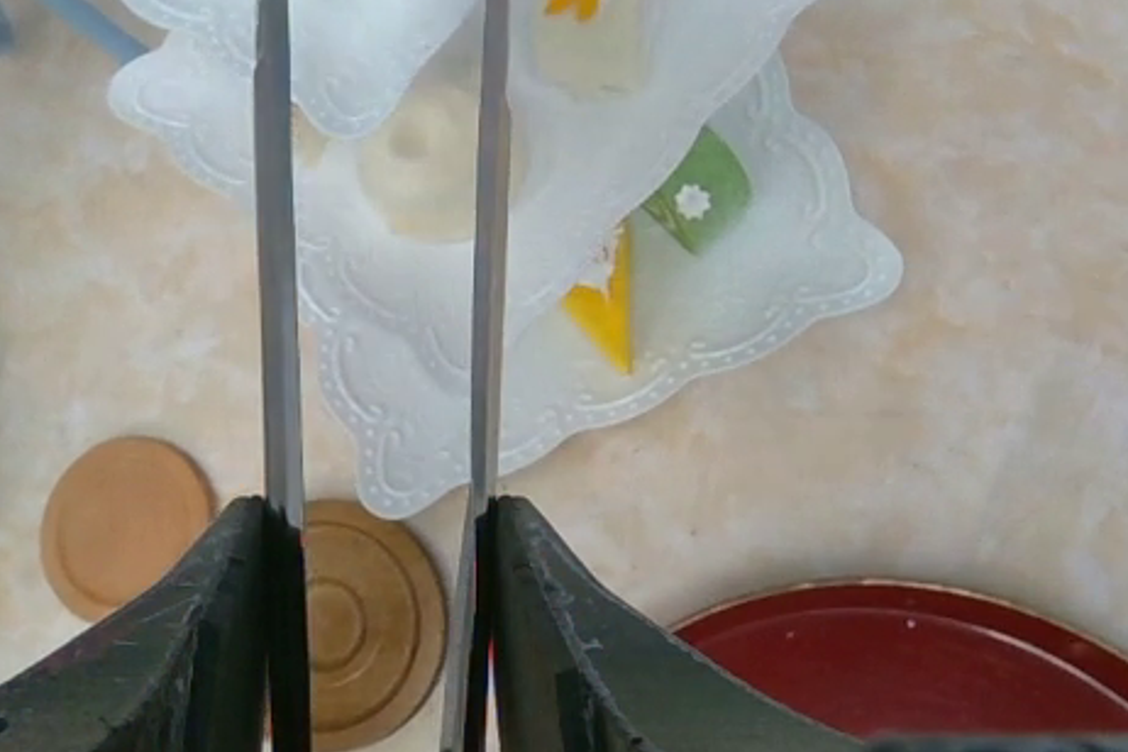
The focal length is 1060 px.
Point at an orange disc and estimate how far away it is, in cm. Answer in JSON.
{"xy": [130, 501], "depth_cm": 50.5}
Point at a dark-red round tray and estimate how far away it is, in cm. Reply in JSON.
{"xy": [892, 658], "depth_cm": 41.1}
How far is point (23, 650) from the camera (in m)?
0.507
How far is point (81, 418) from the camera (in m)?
0.530
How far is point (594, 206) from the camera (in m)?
0.337
